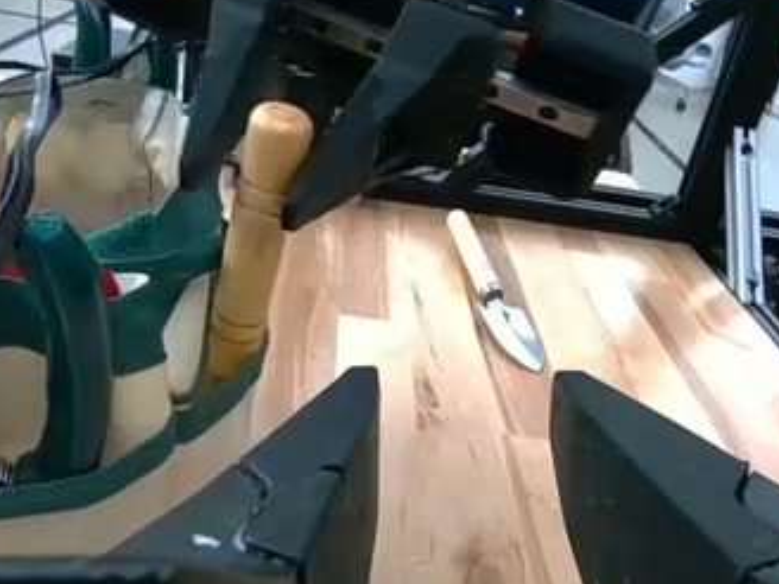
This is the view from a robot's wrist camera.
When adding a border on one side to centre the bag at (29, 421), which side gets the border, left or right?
Left.
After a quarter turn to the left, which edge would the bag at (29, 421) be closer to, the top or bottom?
Bottom.
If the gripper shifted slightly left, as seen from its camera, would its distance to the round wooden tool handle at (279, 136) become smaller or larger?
Smaller.
